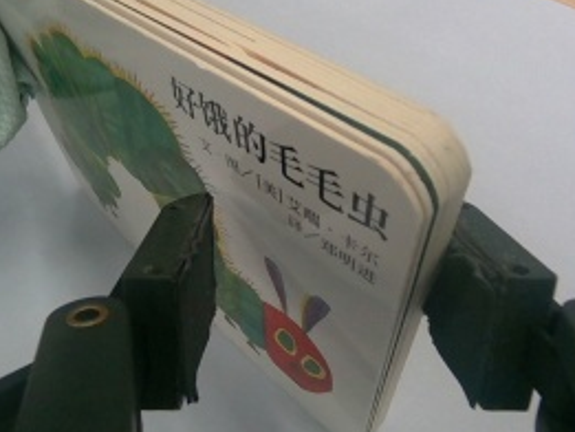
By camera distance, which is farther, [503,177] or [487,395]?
[503,177]

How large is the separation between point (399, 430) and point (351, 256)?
0.109 meters

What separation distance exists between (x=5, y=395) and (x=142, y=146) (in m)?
0.079

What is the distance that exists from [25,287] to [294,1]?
28.1 cm

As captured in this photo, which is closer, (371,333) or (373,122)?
(373,122)

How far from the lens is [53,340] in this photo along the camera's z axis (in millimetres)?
61

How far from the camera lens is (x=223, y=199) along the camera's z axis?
0.099m

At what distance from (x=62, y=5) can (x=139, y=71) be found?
3.2cm

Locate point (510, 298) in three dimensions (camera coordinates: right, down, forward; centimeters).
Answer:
(3.2, 1.2, 6.9)

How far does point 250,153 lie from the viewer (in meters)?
0.081

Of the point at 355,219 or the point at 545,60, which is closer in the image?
the point at 355,219

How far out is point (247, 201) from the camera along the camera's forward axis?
91 mm

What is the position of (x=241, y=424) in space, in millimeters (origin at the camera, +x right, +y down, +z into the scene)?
(-16, 71, 164)

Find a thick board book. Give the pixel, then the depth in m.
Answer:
(247, 179), 0.086 m

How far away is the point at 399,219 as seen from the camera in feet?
0.212

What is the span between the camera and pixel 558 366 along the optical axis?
0.067 m

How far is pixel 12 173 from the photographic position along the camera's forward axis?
0.821 feet

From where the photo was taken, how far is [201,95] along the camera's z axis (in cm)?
8.2
